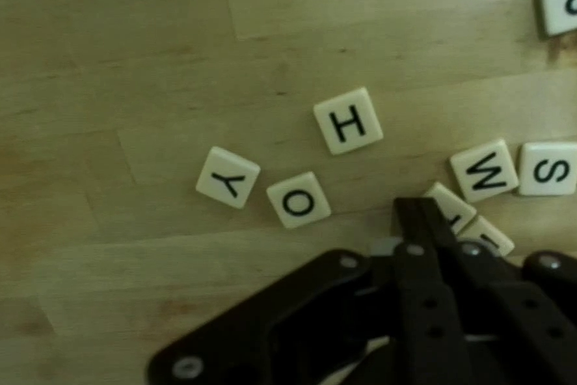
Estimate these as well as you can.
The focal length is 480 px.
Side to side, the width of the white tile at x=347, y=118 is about 2 cm.
